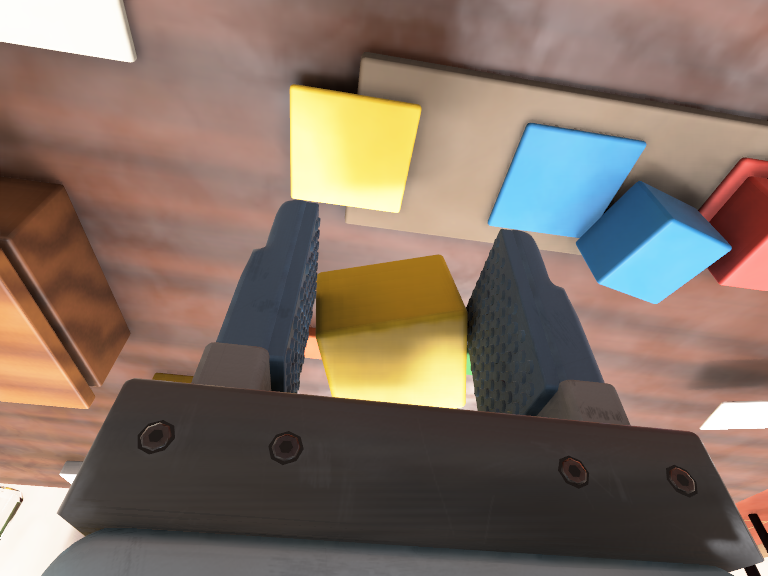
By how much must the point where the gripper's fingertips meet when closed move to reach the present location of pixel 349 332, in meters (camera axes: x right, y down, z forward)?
(-0.015, 0.020, -0.007)

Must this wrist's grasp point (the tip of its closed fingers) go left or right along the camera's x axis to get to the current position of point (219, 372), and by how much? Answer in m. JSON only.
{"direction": "left", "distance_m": 0.033}

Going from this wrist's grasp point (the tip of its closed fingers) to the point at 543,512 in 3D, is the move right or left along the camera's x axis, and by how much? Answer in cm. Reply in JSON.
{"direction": "right", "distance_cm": 1.8}

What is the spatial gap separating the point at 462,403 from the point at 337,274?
6.3cm

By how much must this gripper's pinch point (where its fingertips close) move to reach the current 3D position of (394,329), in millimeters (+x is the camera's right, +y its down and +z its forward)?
(-2, 19, -6)

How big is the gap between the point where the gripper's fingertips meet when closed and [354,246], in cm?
14.2

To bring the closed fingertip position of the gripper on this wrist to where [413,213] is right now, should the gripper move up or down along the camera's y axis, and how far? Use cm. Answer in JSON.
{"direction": "up", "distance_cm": 3.5}

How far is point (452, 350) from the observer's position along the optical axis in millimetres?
133

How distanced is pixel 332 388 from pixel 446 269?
0.179 ft

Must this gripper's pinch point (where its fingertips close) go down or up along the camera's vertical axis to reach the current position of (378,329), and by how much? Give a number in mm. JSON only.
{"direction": "down", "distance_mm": 19}

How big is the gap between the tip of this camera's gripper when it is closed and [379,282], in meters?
0.013

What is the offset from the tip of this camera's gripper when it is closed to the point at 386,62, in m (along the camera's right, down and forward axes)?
(-0.004, -0.090, 0.052)

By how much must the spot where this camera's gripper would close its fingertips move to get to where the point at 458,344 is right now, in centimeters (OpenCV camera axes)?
(1.8, 2.5, 0.1)

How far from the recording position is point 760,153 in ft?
0.681

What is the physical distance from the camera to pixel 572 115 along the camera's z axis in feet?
0.645

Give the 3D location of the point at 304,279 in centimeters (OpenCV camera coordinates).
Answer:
(-1.9, -0.2, 9.9)

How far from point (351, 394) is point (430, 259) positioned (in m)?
0.053

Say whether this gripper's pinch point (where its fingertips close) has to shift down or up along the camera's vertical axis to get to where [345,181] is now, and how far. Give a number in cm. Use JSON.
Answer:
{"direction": "up", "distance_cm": 4.8}

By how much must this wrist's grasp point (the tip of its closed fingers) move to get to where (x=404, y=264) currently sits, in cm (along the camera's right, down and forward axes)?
(0.2, -0.1, 1.7)

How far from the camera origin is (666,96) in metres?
0.199
